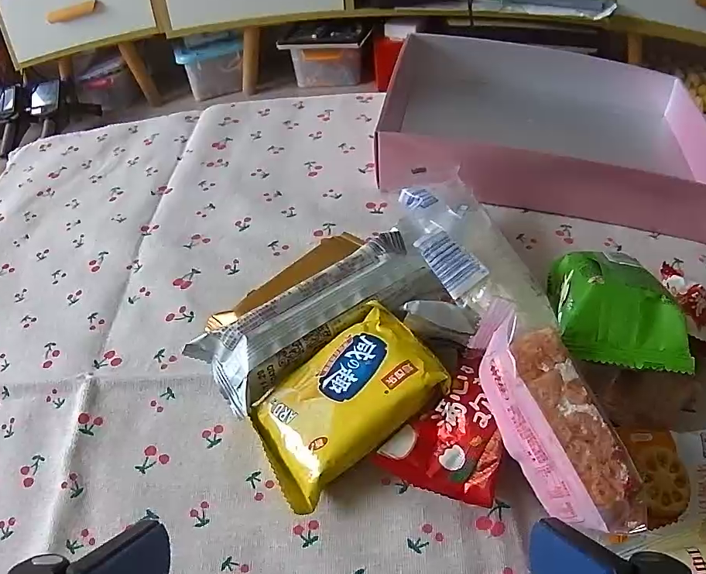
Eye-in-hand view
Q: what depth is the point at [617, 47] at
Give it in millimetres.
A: I'd estimate 1157 millimetres.
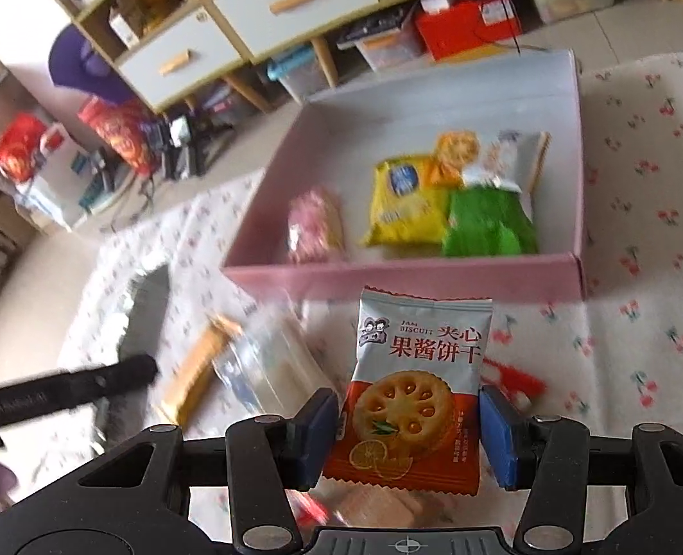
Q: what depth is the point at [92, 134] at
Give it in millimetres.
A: I'd estimate 1622 millimetres.
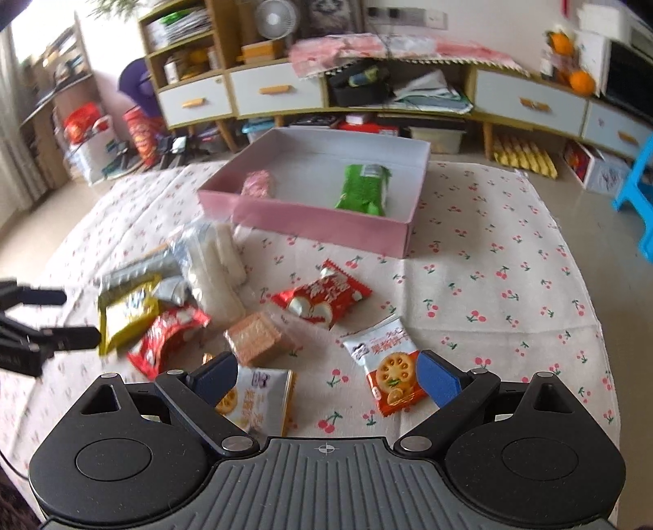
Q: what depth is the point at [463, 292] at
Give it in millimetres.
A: I'd estimate 252 millimetres.
